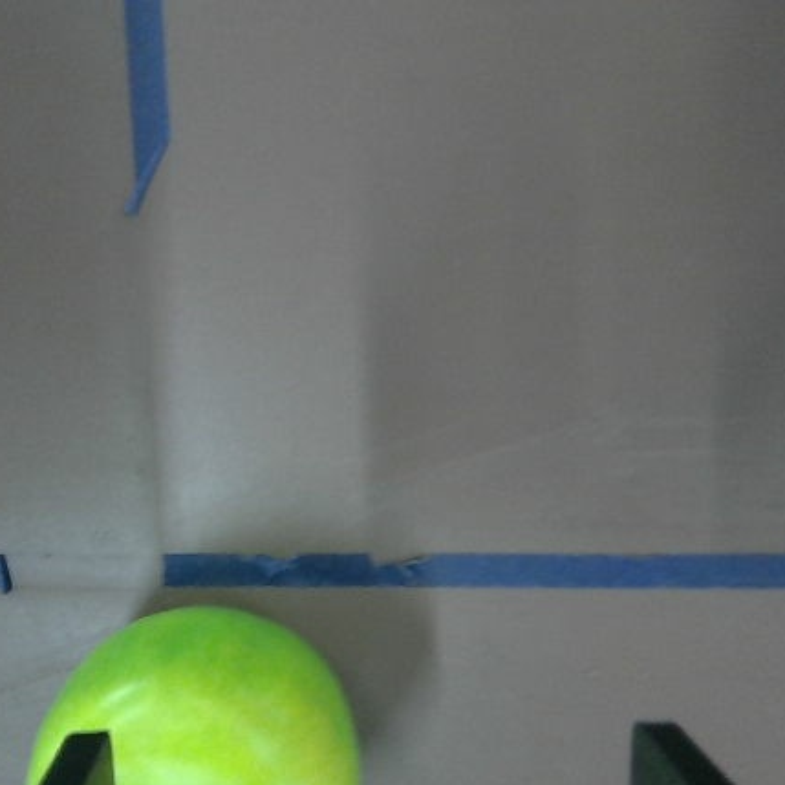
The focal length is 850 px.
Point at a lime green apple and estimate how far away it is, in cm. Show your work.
Position in the image: (224, 714)
Edge pixels: (37, 741), (355, 741)
Size in the image = 355 - 37 = 318 px
True size ~ 7.8 cm
Distance = focal length * true size / size in the image = 850 * 7.8 / 318 = 20.8 cm
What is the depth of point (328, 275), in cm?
22.2
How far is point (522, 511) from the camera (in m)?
0.229
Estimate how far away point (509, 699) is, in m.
0.240
